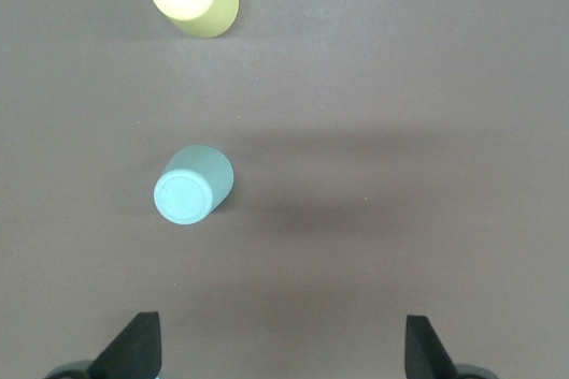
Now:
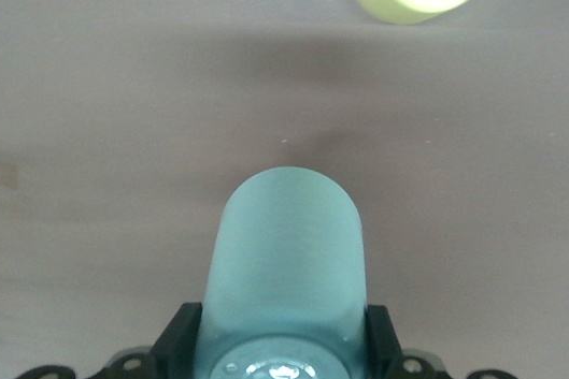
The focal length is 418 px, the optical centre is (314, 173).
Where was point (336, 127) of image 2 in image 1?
[172, 111]
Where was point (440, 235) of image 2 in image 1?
[260, 188]
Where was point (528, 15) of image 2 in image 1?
[286, 28]
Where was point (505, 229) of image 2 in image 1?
[306, 180]
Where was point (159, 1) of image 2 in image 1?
[45, 32]
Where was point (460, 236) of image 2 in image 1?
[275, 188]
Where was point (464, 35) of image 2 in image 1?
[247, 43]
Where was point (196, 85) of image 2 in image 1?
[74, 87]
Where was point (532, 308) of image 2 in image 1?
[343, 245]
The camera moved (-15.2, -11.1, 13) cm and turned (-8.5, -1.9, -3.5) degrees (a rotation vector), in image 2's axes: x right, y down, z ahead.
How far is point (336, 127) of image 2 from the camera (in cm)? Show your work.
Match in image 1: (172, 111)
Lens distortion: small
With the camera's turn undone = (172, 111) rotated by (8.5, 1.9, 3.5) degrees = (189, 38)
Shift in x = 189 - 336 = -147 px
Pixels from centre = 189 - 314 = -125 px
Depth = (focal length · move right - pixels from centre · move ahead) / shift = (418 · (-15.2) - (-125) · 13) / (-147) = (-6353.6 - (-1625)) / (-147) = -4728.6 / (-147) = 32.2 cm
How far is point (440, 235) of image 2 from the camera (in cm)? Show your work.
Match in image 1: (260, 188)
Lens distortion: small
With the camera's turn undone = (260, 188) rotated by (8.5, 1.9, 3.5) degrees = (275, 123)
Shift in x = 275 - 440 = -165 px
Pixels from centre = 275 - 314 = -39 px
Depth = (focal length · move right - pixels from centre · move ahead) / shift = (418 · (-15.2) - (-39) · 13) / (-165) = (-6353.6 - (-507)) / (-165) = -5846.6 / (-165) = 35.4 cm
